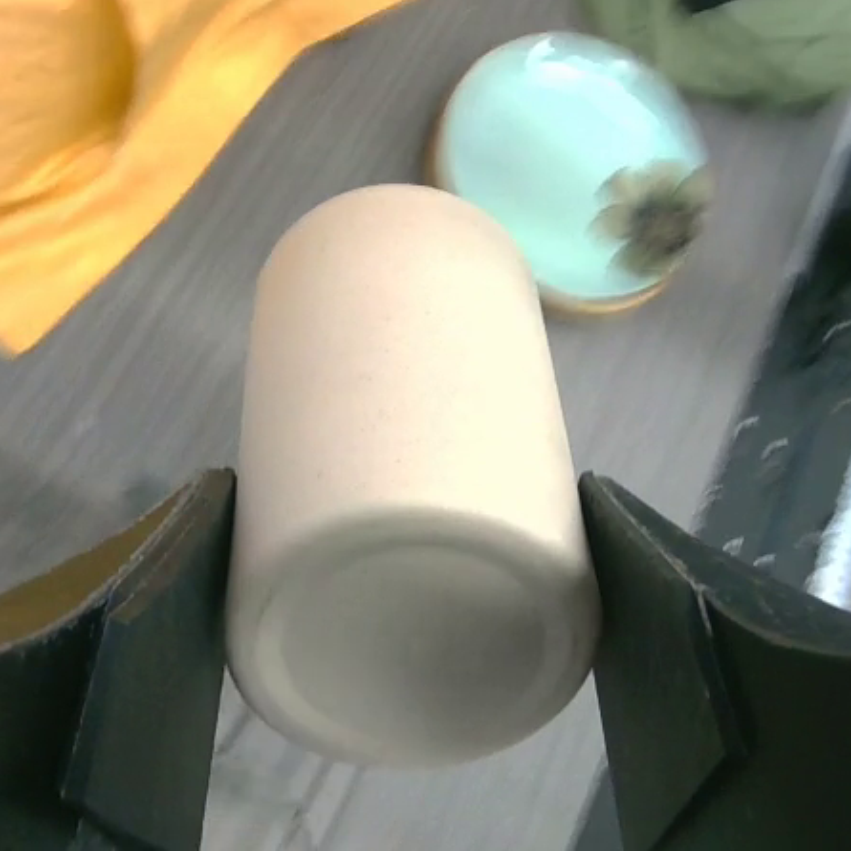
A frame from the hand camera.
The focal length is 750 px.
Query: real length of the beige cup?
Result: 11.9 centimetres.
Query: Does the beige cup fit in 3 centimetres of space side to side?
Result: No.
